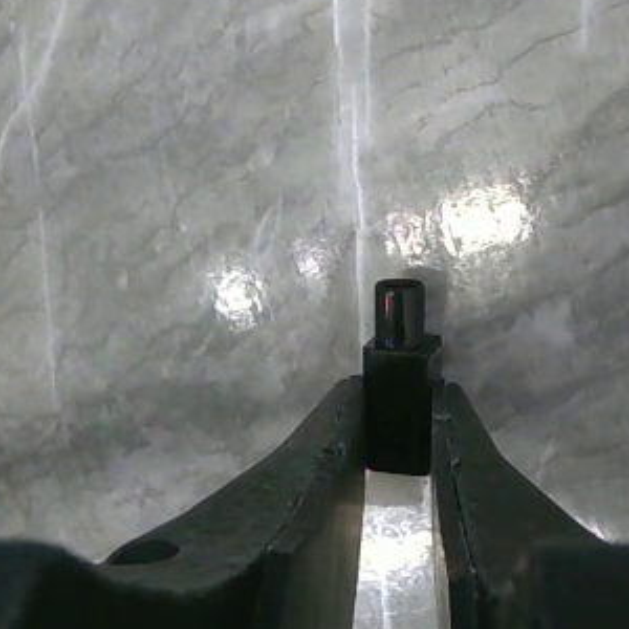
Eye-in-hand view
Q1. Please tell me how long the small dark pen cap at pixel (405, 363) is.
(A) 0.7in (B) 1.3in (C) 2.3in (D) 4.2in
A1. B

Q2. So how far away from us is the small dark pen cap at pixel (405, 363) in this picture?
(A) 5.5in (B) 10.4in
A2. A

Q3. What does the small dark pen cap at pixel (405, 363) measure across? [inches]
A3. 0.5in

